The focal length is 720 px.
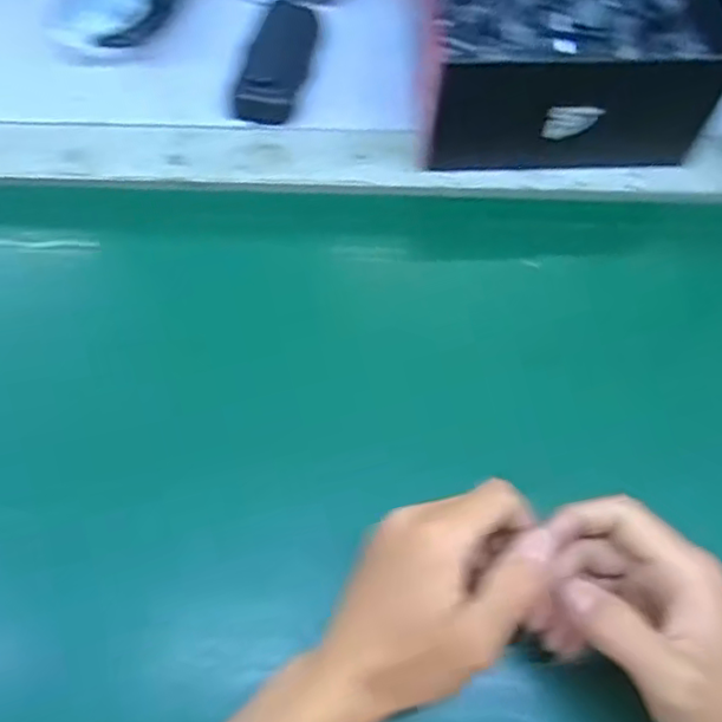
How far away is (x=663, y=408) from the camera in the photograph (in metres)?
0.720

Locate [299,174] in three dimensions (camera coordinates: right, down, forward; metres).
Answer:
(-0.045, -0.130, 0.504)

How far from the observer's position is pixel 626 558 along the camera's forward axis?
324 mm

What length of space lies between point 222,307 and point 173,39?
216 millimetres

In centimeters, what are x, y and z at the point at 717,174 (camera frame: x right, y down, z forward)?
(23.9, -12.6, 49.9)

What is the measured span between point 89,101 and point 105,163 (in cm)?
5.7

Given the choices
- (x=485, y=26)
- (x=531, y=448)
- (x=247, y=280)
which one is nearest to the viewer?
(x=485, y=26)

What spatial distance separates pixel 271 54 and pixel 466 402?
38.9cm

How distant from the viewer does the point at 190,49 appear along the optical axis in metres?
0.540

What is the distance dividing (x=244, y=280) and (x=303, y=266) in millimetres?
54

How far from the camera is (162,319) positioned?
620mm

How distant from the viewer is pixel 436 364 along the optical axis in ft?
2.360

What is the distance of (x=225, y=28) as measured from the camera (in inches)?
21.49

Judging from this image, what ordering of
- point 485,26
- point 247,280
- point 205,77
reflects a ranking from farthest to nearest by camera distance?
point 247,280
point 205,77
point 485,26

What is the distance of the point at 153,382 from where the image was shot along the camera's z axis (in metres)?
0.619

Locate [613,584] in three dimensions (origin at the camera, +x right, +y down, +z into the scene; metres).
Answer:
(0.119, 0.106, 0.338)

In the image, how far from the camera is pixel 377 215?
2.114ft

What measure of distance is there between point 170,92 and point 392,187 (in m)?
0.176

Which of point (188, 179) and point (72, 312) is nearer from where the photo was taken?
point (188, 179)

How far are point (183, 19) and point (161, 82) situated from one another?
63 mm

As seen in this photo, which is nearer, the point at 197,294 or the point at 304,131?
the point at 304,131

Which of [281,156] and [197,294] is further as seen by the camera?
[197,294]

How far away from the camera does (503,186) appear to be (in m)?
0.489
